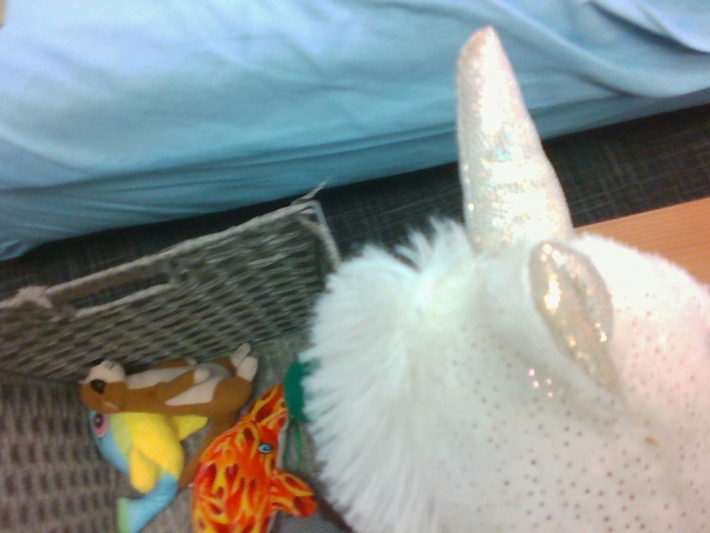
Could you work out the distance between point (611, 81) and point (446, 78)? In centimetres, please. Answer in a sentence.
A straight line from point (611, 81) to point (446, 78) would be 17.6 cm long.

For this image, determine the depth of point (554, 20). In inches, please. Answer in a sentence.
From the viewpoint of this photo, point (554, 20) is 23.9 in away.

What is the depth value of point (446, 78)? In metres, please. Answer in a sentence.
Measured from the camera, point (446, 78) is 0.623 m away.

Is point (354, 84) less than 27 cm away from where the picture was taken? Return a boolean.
False

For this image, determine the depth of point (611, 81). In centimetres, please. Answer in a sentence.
In this image, the depth of point (611, 81) is roughly 67.0 cm.

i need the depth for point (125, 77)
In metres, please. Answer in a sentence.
The z-distance from the camera to point (125, 77) is 0.572 m.

